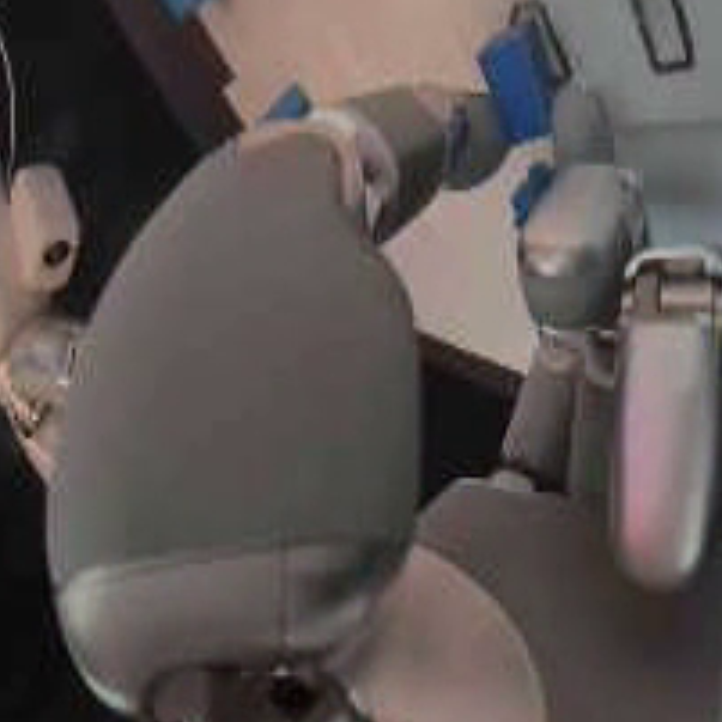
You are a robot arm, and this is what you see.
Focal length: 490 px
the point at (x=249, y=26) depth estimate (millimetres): 253
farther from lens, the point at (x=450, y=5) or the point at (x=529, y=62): point at (x=450, y=5)
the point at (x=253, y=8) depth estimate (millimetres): 236
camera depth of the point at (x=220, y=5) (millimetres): 267
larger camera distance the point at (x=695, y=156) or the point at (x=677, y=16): point at (x=695, y=156)
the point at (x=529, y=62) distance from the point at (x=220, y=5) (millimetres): 242
